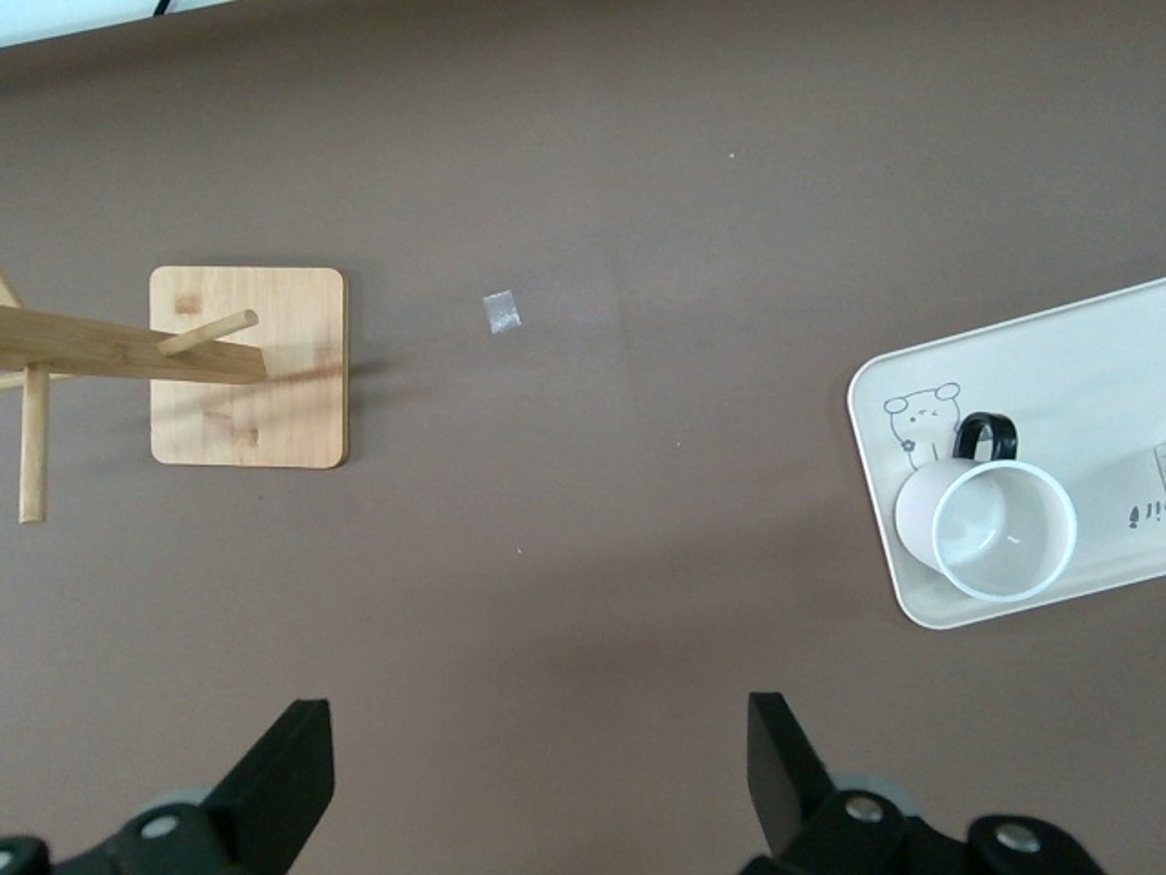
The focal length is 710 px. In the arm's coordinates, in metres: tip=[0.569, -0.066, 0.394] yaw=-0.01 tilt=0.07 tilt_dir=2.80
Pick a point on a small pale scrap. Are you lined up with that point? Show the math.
Small pale scrap: at (501, 310)
Spot straight below the gripper: (610, 490)
Gap right in the picture ~ -0.084 m
Gap up in the picture ~ 0.143 m
Picture right, in the arm's axes = (cos(yaw), sin(yaw)) = (cos(-0.01), sin(-0.01)) = (1.000, -0.010)
Picture up, in the arm's axes = (-sin(yaw), cos(yaw)) = (0.010, 1.000)
Move = gap right * picture right + gap up * picture up = -0.084 * (1.000, -0.010) + 0.143 * (0.010, 1.000) = (-0.083, 0.144) m
Goal = tip + move = (0.569, -0.066) + (-0.083, 0.144) = (0.486, 0.078) m
Distance to move = sqrt((-0.083)**2 + 0.144**2) = 0.166 m
Lined up (within 0.02 m)? 0.166 >= 0.02, so no
